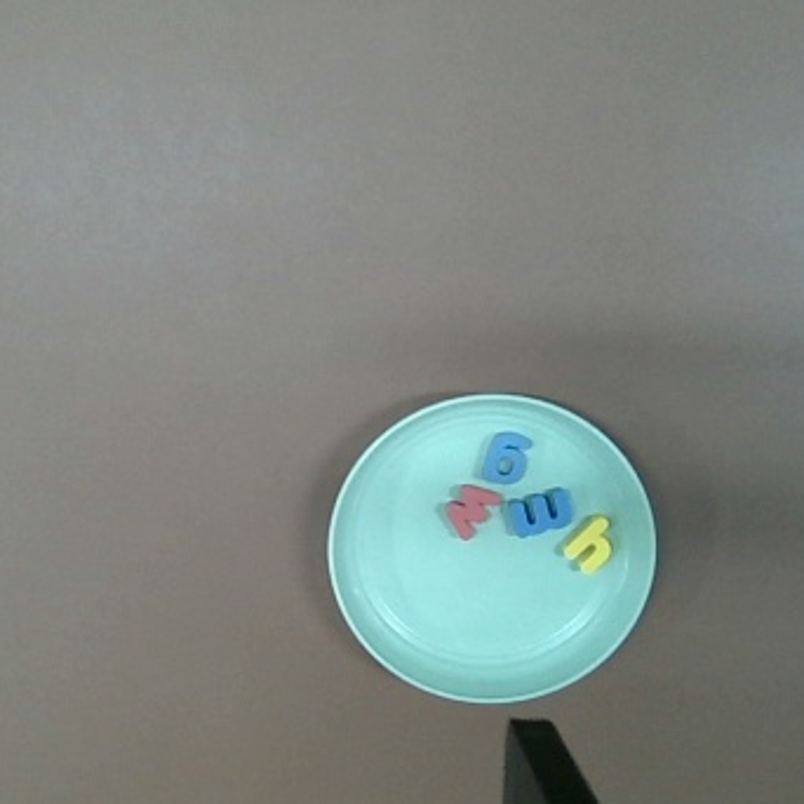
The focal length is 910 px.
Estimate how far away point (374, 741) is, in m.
0.620
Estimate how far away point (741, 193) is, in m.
0.538
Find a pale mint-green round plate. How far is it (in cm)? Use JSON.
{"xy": [490, 598], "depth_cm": 59.1}
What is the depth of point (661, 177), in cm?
54.1
